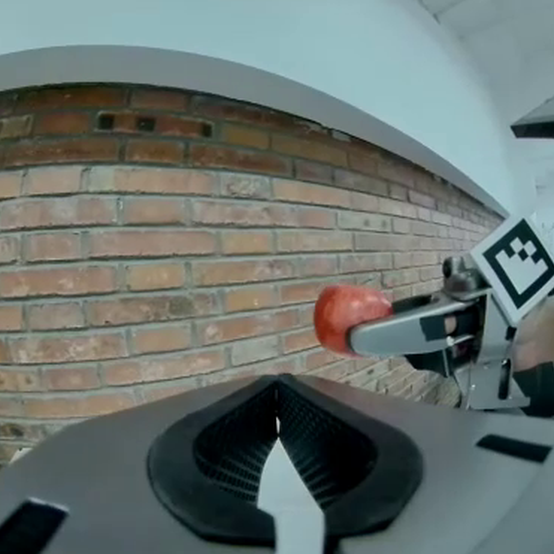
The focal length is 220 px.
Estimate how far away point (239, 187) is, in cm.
43.8
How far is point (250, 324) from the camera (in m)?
0.462
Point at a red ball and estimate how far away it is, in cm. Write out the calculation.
Pixel: (344, 306)
Edges: (321, 344), (368, 288)
Apparent span = √((368 − 321)² + (344 − 288)²) = 73 px
Real span ≈ 6.8 cm
Depth = focal length × real span ÷ apparent span = 220 × 6.8 ÷ 73 = 20.5 cm
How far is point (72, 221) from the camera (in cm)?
30.1
